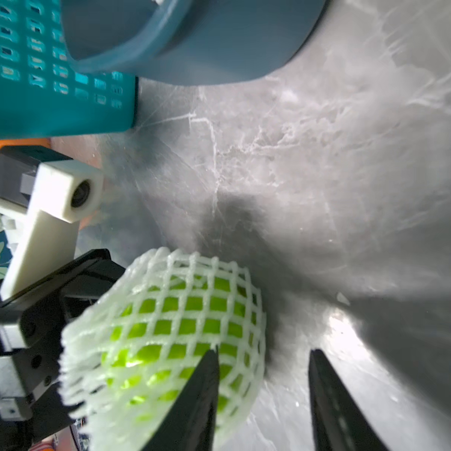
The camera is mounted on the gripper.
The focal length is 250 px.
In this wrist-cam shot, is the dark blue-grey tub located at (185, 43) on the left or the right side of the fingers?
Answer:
Left
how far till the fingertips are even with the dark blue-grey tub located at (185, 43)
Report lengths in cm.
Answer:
4.0 cm
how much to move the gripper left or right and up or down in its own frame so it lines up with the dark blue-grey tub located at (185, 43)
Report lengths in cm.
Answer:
Left 2.5 cm, then up 10.0 cm
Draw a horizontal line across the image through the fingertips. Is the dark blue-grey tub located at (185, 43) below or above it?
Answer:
Above
